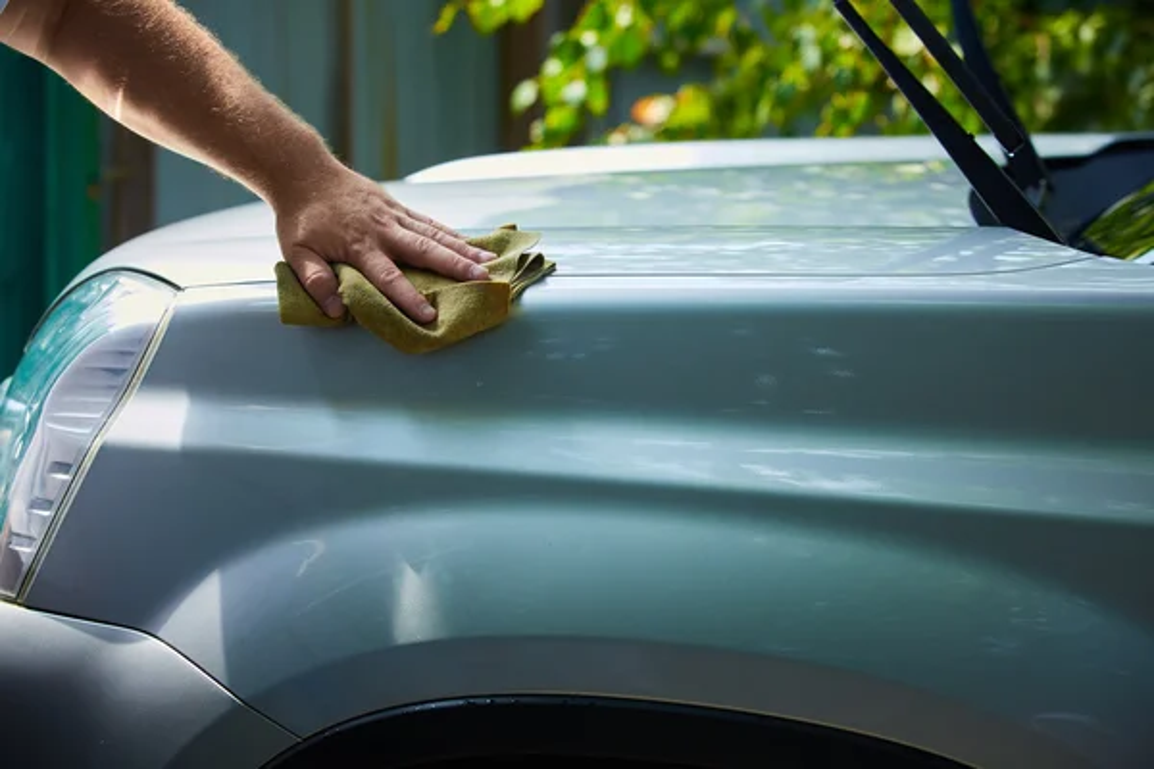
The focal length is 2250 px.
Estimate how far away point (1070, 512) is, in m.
1.563
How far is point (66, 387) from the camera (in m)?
1.759
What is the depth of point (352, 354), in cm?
168.9
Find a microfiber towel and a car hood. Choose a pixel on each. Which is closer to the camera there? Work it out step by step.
Microfiber towel: at (437, 289), depth: about 172.8 cm
Car hood: at (662, 222), depth: about 198.5 cm
Depths: 172.8 < 198.5
Closer: microfiber towel
